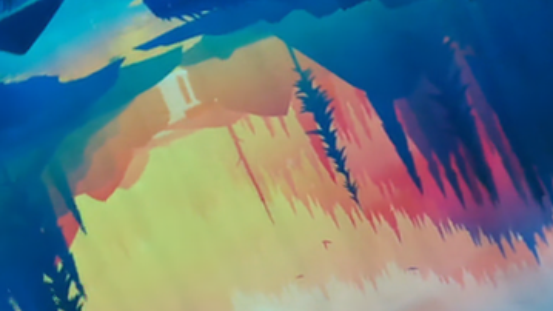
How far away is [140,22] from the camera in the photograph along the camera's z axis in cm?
47.8

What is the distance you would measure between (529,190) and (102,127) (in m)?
0.286

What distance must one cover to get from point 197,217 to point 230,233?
0.024 m

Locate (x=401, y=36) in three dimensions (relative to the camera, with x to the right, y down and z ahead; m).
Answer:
(0.081, -0.078, 0.449)

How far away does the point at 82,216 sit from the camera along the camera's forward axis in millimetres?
487

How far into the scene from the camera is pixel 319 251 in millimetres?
461

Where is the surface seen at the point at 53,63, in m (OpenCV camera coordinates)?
(-0.147, -0.060, 0.489)

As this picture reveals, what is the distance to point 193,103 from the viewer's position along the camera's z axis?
0.473 metres

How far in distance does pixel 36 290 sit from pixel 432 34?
1.040ft

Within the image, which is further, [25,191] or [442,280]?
[25,191]

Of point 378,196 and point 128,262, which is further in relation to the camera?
point 128,262

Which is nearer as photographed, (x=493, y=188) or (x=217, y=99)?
(x=493, y=188)

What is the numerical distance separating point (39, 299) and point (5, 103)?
5.27 inches

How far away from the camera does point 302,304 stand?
0.463 metres

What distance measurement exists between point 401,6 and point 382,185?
0.116 meters

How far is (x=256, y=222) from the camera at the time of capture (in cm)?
46.8

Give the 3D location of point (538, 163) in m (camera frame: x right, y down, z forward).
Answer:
(0.169, 0.005, 0.436)

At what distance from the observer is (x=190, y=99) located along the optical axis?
474 millimetres

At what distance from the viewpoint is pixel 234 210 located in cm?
47.0

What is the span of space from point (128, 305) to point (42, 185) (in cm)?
10.0

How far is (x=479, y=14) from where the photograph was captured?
1.448 ft
